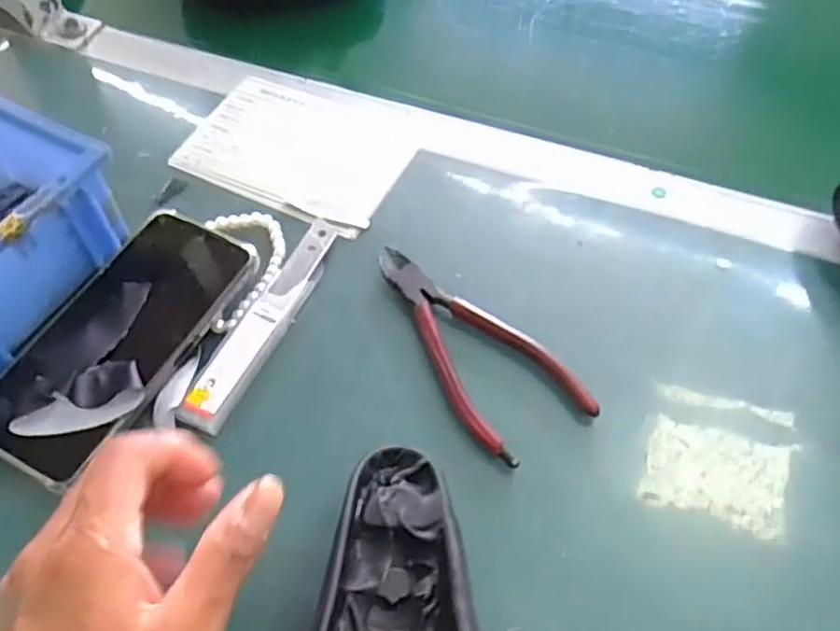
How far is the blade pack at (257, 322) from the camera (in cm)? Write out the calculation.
Edges: (329, 224), (191, 427)
True span parallel to the image plane ≈ 14.3 cm
Span in pixels = √((329 − 191)² + (427 − 224)²) = 245 px
Focal length ≈ 680 px
Distance = focal length × true span / span in pixels = 680 × 14.3 / 245 = 39.7 cm
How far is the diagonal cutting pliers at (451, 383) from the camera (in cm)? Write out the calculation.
Edges: (383, 248), (598, 415)
True span parallel to the image plane ≈ 15.7 cm
Span in pixels = √((598 − 383)² + (415 − 248)²) = 272 px
Distance = focal length × true span / span in pixels = 680 × 15.7 / 272 = 39.2 cm
